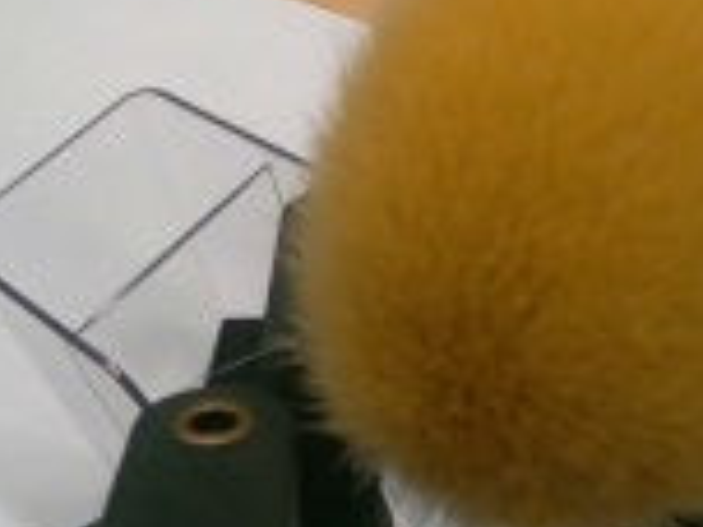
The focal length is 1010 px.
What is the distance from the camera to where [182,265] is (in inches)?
8.63

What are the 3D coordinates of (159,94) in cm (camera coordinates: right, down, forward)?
(-4.5, -4.0, 23.8)

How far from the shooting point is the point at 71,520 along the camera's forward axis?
0.940 ft

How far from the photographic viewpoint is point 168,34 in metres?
0.44

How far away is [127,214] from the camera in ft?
0.81

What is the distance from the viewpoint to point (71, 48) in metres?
0.44

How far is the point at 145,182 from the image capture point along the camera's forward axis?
0.25 meters

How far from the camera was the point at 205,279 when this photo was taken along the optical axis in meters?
0.23

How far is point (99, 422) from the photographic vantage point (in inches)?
9.43

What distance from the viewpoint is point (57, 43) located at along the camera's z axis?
450mm
